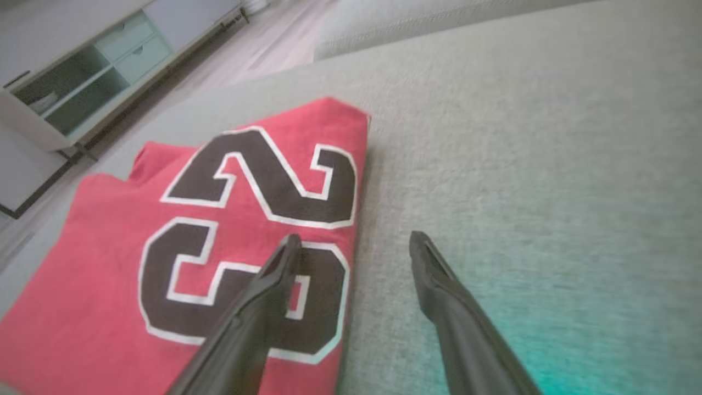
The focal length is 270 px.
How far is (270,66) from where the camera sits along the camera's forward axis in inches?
63.05

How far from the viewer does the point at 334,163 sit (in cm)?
12.4

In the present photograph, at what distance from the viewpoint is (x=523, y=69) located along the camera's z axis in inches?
6.45

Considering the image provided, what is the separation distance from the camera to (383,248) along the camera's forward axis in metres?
0.116

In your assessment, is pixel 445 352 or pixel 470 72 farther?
pixel 470 72

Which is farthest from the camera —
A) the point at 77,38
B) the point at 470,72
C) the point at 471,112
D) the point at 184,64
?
the point at 184,64

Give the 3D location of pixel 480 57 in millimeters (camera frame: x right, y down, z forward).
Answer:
(89, -96, 192)

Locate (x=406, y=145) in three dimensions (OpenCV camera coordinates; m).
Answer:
(0.030, -0.028, 0.153)

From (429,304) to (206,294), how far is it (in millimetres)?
78

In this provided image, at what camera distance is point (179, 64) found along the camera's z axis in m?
2.303

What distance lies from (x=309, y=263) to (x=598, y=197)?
0.111m

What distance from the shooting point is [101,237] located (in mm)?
134

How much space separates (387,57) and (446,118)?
124 millimetres

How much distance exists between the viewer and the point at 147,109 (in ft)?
6.355

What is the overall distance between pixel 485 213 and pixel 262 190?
92mm

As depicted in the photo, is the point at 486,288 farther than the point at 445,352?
Yes

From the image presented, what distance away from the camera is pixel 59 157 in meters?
1.698

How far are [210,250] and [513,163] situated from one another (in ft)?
0.433

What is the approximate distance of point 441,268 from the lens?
0.086 meters

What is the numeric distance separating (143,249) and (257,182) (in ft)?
0.178

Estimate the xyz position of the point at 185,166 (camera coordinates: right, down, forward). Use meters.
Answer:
(-0.075, -0.014, 0.123)

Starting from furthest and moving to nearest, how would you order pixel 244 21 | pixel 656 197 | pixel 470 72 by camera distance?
pixel 244 21, pixel 470 72, pixel 656 197

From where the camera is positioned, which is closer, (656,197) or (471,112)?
(656,197)
